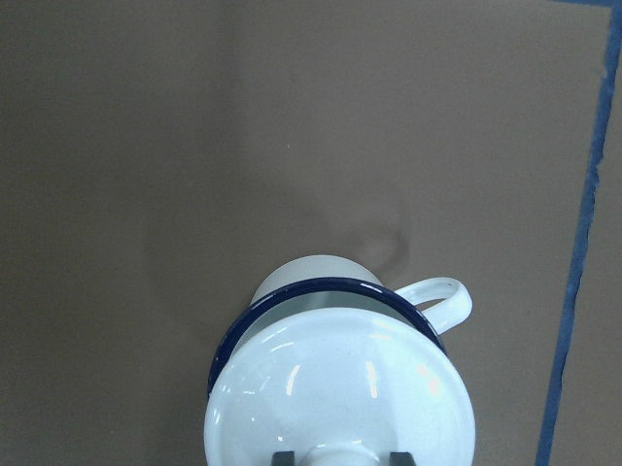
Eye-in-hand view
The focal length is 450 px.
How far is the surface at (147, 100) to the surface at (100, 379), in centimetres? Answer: Roughly 18.6 cm in a straight line.
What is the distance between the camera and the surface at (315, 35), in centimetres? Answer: Roughly 27.7 cm.
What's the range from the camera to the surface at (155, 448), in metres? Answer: Roughly 0.309 m from the viewpoint.
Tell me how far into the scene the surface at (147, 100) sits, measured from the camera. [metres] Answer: The surface at (147, 100) sits about 0.280 m away.
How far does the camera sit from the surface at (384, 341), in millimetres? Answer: Estimated at 158 mm.
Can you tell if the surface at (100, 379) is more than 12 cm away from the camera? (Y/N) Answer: Y
